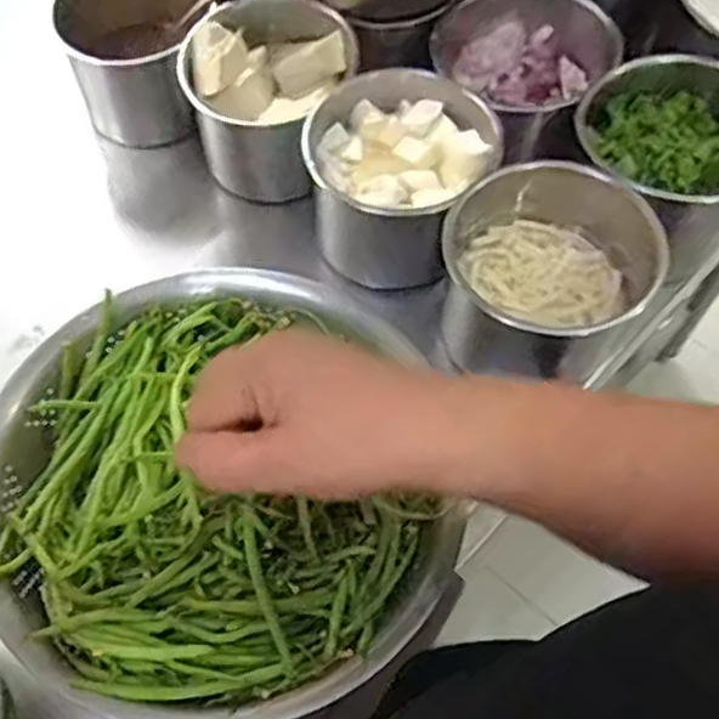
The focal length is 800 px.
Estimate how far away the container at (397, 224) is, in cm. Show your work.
Edge pixels: (401, 69), (401, 291)
Real size: about 14.8 cm
Size in the image = 291 - 69 = 222 px
Depth = focal length * real size / size in the image = 800 * 14.8 / 222 = 53.3 cm
